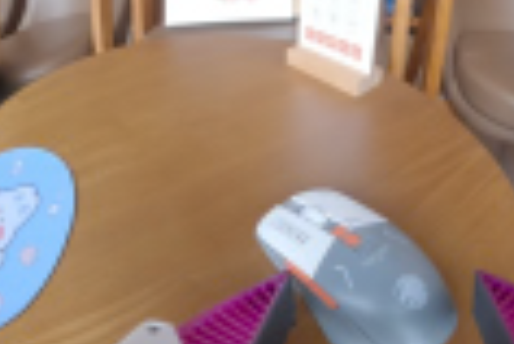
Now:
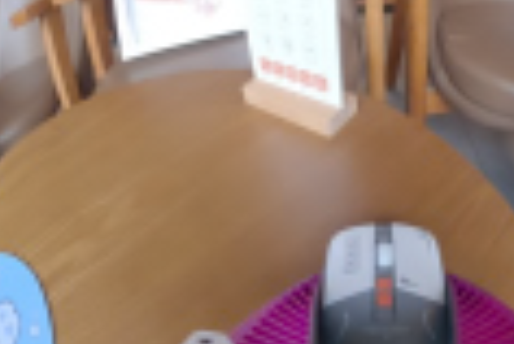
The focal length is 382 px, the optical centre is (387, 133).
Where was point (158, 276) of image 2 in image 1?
[194, 173]
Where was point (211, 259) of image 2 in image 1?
[245, 165]
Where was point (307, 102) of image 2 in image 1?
[340, 67]
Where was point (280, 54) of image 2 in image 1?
[325, 24]
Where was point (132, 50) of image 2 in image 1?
[176, 17]
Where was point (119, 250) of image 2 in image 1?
[159, 152]
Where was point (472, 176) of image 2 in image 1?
[470, 141]
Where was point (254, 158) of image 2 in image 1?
[291, 103]
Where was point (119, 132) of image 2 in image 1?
[169, 70]
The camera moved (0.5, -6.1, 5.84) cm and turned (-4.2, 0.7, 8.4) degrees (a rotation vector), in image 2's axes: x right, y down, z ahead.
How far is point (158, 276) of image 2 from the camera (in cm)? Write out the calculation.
Match in image 1: (194, 173)
Lens distortion: too large to triangulate
Estimated depth: about 20.2 cm
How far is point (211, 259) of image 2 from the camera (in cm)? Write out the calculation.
Match in image 1: (245, 165)
Lens distortion: too large to triangulate
Estimated depth: about 21.8 cm
